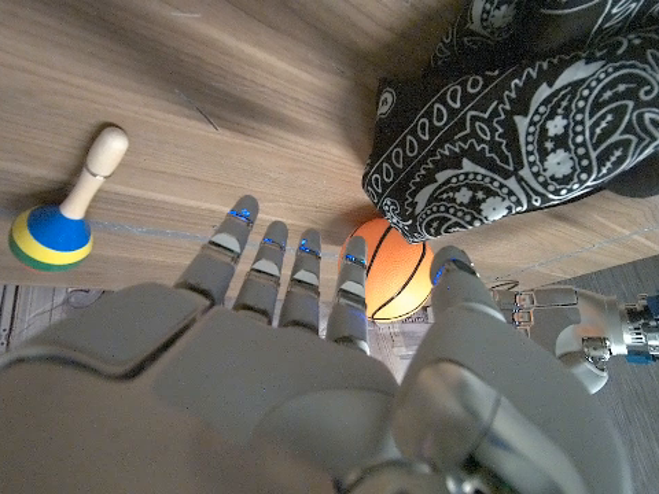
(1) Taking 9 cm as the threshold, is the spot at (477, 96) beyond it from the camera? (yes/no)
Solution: Yes.
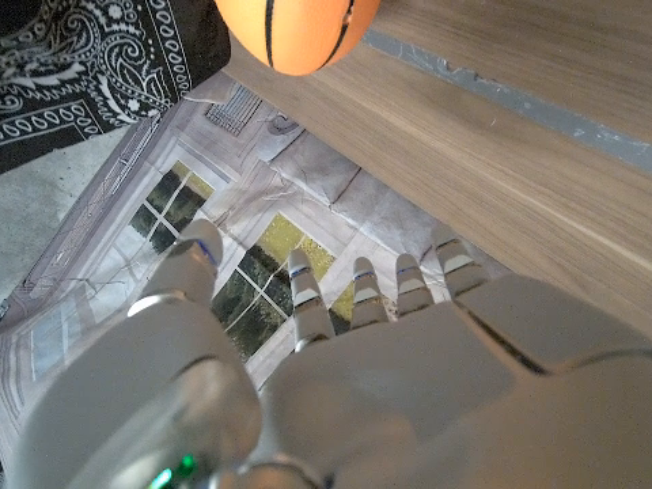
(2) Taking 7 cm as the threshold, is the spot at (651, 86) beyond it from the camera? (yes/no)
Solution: Yes.
